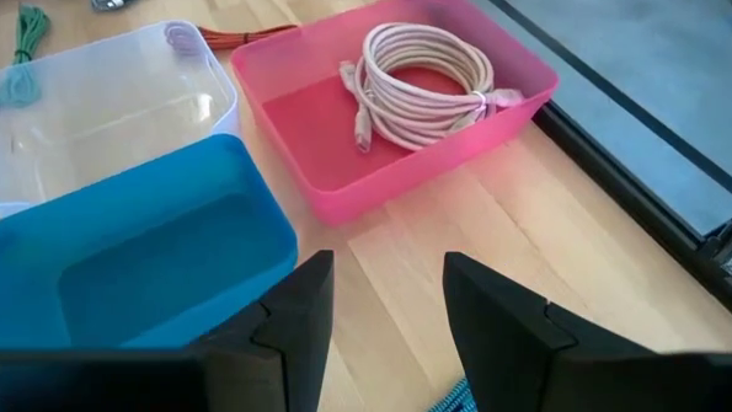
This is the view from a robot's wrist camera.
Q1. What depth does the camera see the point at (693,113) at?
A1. 166.3 cm

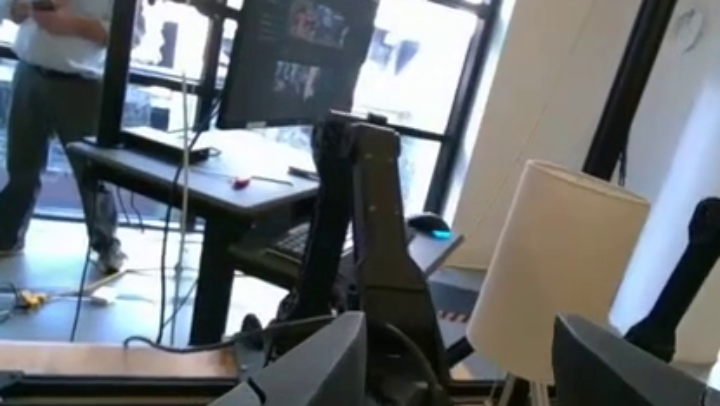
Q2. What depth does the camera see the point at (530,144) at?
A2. 327.0 cm

